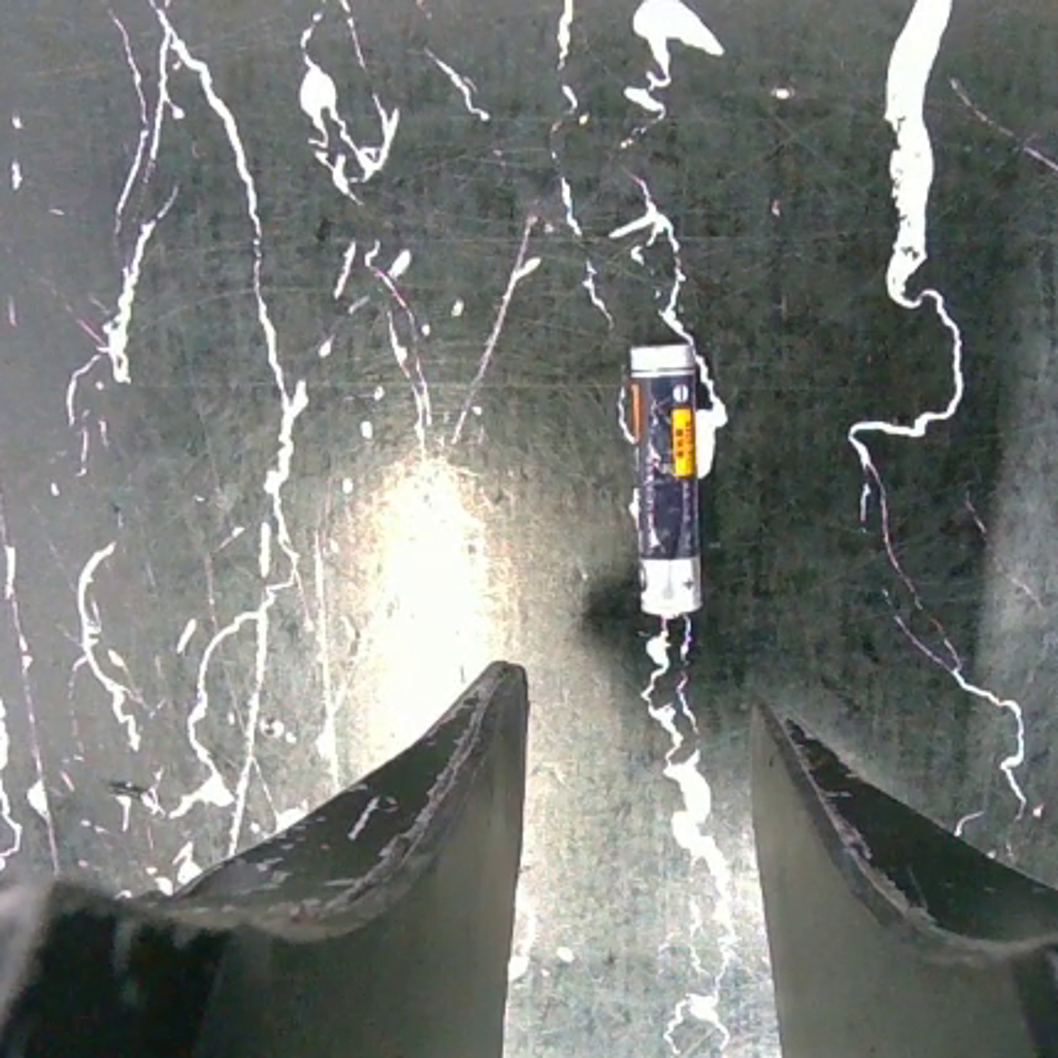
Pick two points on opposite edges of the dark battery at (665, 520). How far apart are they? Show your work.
Physical size ≈ 4.5 cm
Endpoints: (662, 346), (667, 617)
Size in pixels = √((667 − 662)² + (617 − 346)²) = 271 px
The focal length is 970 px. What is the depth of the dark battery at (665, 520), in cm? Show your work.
Distance = focal length × physical size / size in pixels = 970 × 4.5 / 271 = 16.1 cm
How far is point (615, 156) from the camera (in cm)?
14.8
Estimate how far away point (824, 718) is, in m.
0.17
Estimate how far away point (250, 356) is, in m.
0.16
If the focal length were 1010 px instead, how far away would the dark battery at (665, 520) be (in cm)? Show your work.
Distance = focal length × physical size / size in pixels = 1010 × 4.5 / 271 = 16.8 cm
